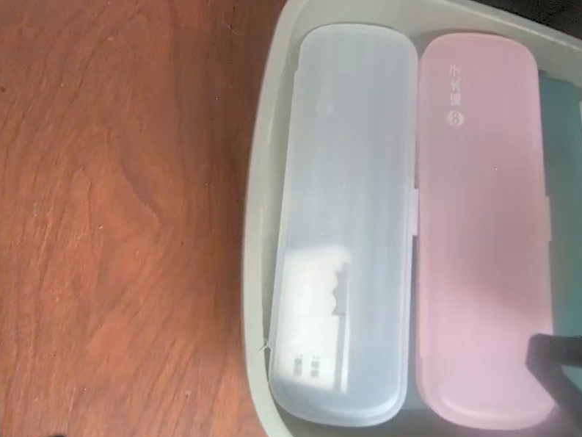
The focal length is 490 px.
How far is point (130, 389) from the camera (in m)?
0.253
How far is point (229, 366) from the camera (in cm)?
27.4
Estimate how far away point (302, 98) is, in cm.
30.0
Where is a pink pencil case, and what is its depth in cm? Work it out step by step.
Pixel: (484, 206)
Endpoints: (484, 34), (484, 428)
Span in the image = 428 − 34 = 394 px
Real span ≈ 22.3 cm
Depth = focal length × real span / span in the image = 490 × 22.3 / 394 = 27.7 cm
